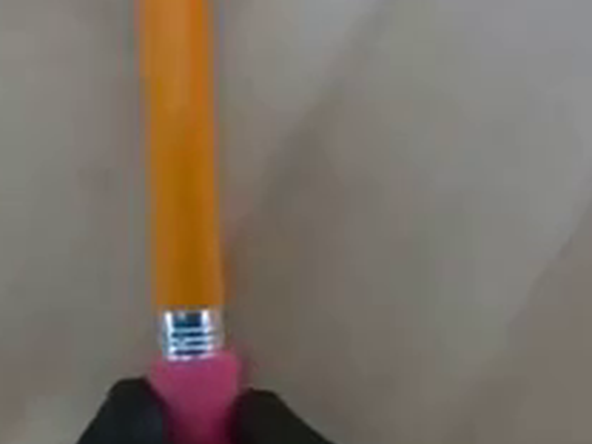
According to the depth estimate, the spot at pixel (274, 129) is 11 cm from the camera.
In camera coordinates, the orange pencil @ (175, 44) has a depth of 10 cm.
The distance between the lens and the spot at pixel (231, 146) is 11 cm.
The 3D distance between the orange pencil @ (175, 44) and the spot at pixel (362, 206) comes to 3 cm.
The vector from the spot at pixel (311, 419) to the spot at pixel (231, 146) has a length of 3 cm.
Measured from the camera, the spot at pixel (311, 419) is 11 cm away.
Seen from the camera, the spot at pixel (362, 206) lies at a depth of 11 cm.
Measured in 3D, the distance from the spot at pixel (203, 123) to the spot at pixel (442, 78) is 3 cm.
